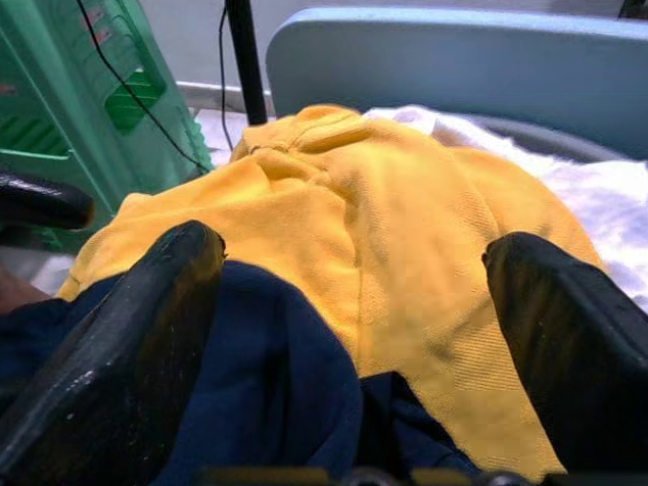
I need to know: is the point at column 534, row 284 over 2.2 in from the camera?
yes
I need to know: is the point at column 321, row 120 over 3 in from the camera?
yes
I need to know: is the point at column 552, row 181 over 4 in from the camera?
yes
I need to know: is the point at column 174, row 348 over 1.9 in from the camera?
yes
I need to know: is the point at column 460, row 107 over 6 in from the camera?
yes
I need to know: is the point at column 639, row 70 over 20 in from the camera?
no
